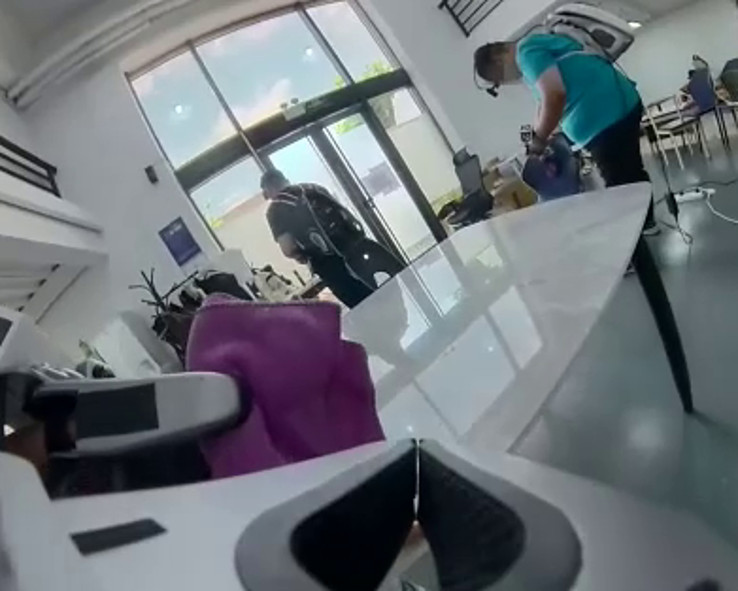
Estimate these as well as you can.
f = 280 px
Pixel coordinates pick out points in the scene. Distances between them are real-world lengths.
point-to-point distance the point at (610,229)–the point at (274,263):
3.53 m
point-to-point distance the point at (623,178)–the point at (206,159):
4.07 m
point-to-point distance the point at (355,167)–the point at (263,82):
1.77 m
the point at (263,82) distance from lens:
3.37 m
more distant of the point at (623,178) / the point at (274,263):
the point at (274,263)
